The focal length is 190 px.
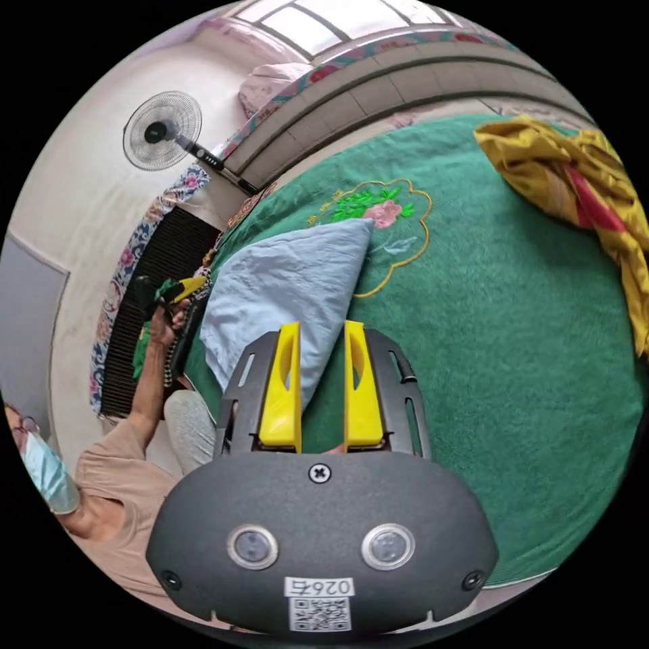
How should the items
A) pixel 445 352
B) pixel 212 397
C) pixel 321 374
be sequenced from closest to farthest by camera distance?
pixel 445 352 → pixel 321 374 → pixel 212 397

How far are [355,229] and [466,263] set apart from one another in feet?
0.564

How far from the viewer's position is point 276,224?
1.966 feet

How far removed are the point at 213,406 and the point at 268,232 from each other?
2.016 ft

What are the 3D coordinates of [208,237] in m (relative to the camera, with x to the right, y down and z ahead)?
(-0.935, -0.731, 1.232)

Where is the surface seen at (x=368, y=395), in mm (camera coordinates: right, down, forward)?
(17, 26, 75)

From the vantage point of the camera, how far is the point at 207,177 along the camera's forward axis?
1136 mm

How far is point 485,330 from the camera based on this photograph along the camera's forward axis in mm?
158

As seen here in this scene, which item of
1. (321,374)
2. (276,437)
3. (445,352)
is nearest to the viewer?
(276,437)

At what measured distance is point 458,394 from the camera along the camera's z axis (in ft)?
0.525

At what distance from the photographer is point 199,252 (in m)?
1.197

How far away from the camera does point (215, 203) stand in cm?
130.5

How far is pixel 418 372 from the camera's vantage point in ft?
0.645

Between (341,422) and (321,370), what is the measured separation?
0.252ft

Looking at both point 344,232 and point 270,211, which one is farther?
point 270,211

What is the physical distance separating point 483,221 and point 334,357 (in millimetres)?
283

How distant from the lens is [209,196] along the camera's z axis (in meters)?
1.247

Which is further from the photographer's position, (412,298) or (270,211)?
(270,211)

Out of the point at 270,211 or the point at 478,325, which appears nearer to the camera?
the point at 478,325

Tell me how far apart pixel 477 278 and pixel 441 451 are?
191 millimetres

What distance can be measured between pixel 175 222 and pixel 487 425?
5.878ft

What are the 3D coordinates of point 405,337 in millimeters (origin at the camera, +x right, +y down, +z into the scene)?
(94, 7, 219)

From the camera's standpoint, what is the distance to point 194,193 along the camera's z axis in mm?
1090
